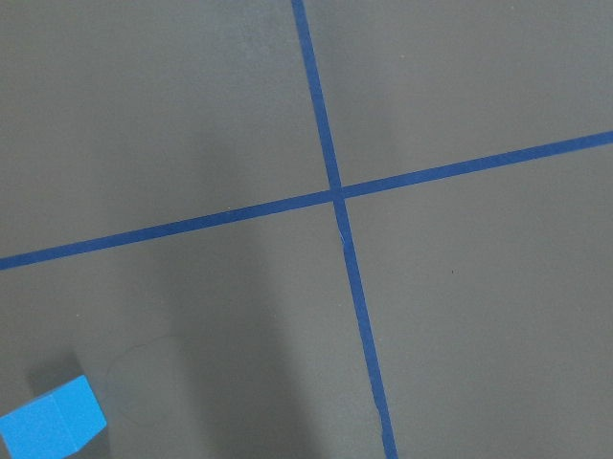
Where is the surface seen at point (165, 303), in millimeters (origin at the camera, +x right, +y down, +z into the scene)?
(-124, 66, 386)

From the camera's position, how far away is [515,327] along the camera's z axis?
377 millimetres

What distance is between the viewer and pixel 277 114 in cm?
38.5

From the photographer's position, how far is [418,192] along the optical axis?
14.98 inches

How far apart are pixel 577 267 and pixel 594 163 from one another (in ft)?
0.297

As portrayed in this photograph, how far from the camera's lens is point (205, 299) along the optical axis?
38.5 cm

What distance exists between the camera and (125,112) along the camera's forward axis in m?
0.390

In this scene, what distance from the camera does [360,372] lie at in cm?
38.0

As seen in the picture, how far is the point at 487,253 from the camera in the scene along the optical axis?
1.240ft

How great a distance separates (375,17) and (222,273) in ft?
0.853

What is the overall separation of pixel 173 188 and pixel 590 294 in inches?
14.55

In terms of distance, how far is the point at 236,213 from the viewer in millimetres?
385

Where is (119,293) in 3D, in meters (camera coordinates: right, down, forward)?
(-0.164, 0.057, 0.387)

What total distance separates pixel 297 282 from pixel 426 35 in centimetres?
24.1

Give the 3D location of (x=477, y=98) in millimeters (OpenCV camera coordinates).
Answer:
(147, -112, 380)

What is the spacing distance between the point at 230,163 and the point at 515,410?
32.4 centimetres

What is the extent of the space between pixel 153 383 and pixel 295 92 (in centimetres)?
28.3

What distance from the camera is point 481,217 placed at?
0.379 meters
